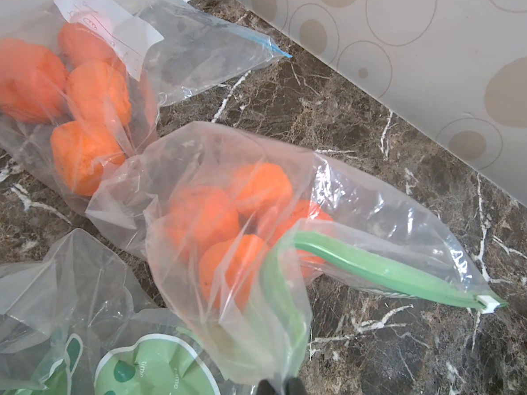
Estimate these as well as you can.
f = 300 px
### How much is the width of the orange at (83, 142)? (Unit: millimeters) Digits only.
59

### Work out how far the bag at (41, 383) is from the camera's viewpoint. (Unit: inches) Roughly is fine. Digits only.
9

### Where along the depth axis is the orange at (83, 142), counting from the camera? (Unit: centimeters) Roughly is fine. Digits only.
27

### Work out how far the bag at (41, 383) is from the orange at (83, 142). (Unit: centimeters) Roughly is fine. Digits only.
19

